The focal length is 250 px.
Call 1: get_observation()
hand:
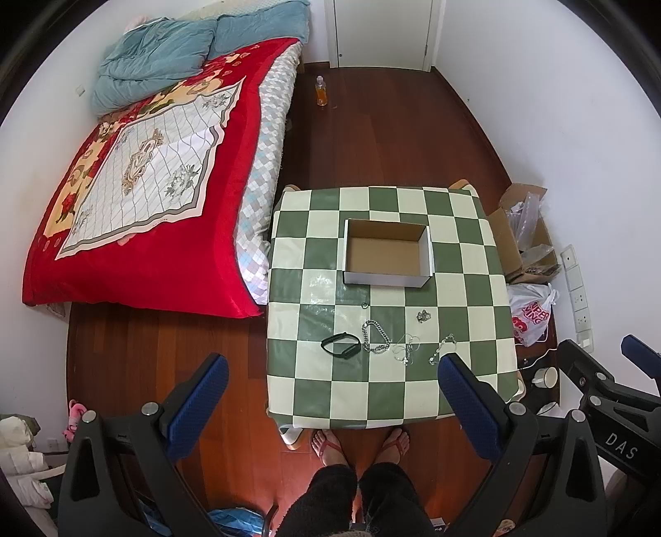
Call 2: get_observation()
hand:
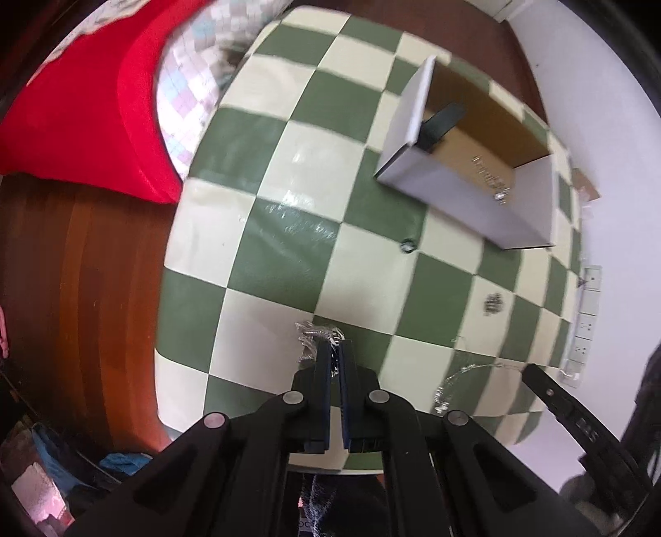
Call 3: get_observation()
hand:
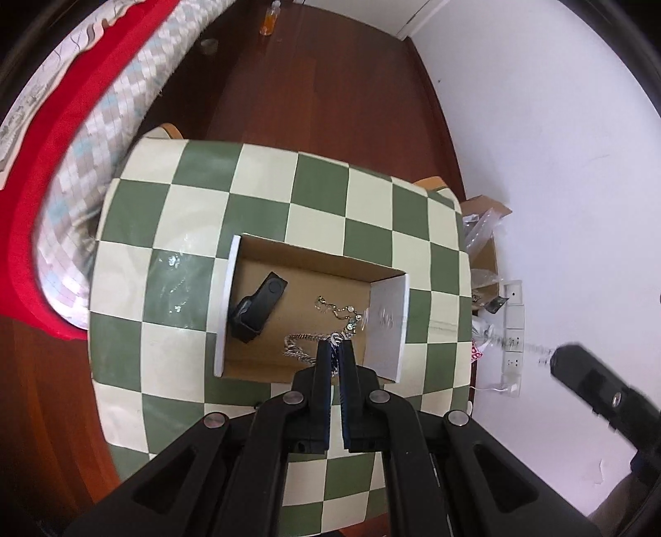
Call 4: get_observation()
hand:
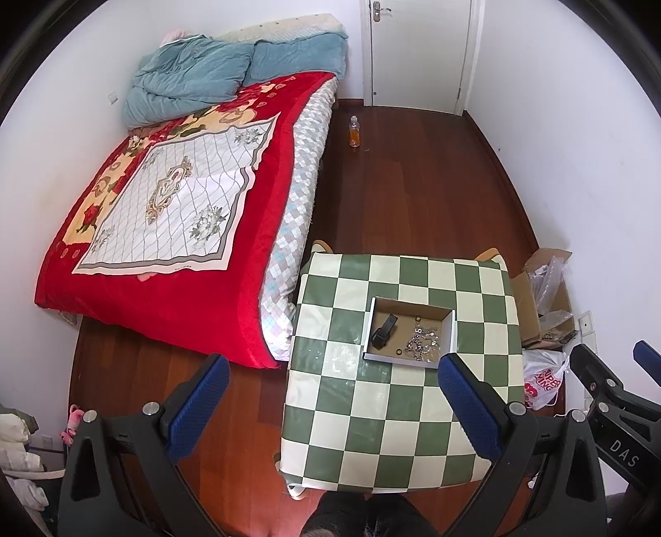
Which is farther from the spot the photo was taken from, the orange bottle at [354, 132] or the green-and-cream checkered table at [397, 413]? The orange bottle
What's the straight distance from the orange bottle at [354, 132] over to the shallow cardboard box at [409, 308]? About 141.7 cm
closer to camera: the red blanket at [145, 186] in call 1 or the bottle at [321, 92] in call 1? The red blanket
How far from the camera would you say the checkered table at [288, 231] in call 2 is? About 20.2 cm
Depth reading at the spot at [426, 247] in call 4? About 117.7 cm
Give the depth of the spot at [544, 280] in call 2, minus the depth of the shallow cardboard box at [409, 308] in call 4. -26.9 cm
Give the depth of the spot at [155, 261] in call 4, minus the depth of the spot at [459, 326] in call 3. 24.9 cm
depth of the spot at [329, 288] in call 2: About 21.0 cm
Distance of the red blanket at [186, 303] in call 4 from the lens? About 57.4 cm
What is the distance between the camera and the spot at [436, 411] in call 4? About 46.7 cm
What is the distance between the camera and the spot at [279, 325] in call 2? About 20.3 cm
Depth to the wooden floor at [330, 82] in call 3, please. About 92.8 cm
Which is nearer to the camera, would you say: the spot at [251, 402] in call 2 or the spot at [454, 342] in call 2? The spot at [251, 402] in call 2
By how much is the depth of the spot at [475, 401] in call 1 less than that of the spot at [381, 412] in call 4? 40.4 cm
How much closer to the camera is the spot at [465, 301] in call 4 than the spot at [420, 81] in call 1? 101.6 cm
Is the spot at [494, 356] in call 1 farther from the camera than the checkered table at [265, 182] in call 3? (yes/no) Yes
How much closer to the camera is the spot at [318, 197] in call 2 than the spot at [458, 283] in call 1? 33.7 cm
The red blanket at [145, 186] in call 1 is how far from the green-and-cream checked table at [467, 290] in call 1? About 105.7 cm
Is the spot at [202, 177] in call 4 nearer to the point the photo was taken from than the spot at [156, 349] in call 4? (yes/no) Yes
